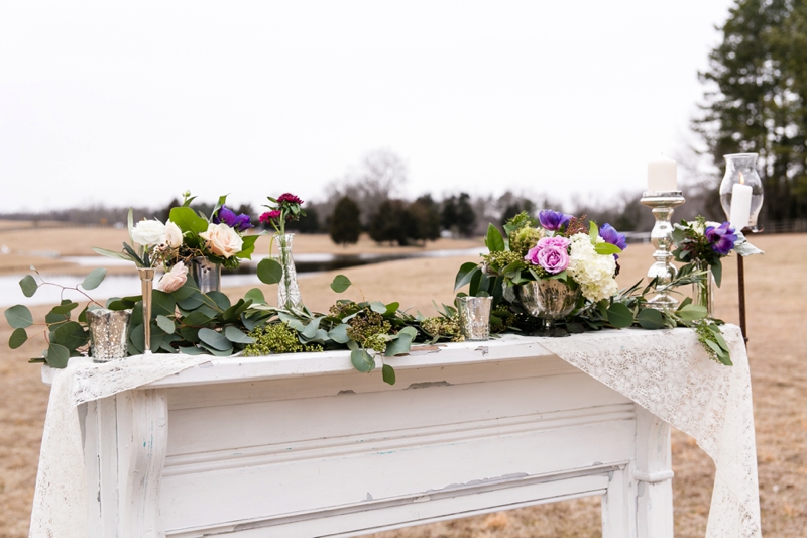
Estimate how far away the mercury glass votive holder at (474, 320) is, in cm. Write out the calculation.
Endpoints: (474, 296), (474, 340)
Actual span ≈ 8.0 cm
Apparent span = 340 - 296 = 44 px
Focal length ≈ 640 px
Depth = focal length · actual span / apparent span = 640 · 8.0 / 44 = 116.4 cm
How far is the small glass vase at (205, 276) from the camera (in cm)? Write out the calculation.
Endpoints: (203, 256), (203, 293)
Actual span ≈ 6.6 cm
Apparent span = 293 - 256 = 37 px
Depth = focal length · actual span / apparent span = 640 · 6.6 / 37 = 114.2 cm
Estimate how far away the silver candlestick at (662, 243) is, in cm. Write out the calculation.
Endpoints: (662, 191), (665, 311)
Actual span ≈ 27.5 cm
Apparent span = √((665 - 662)² + (311 - 191)²) = 120 px
Depth = focal length · actual span / apparent span = 640 · 27.5 / 120 = 146.7 cm
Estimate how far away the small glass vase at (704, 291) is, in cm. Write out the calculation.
Endpoints: (708, 265), (708, 315)
Actual span ≈ 11.7 cm
Apparent span = 315 - 265 = 50 px
Depth = focal length · actual span / apparent span = 640 · 11.7 / 50 = 149.8 cm
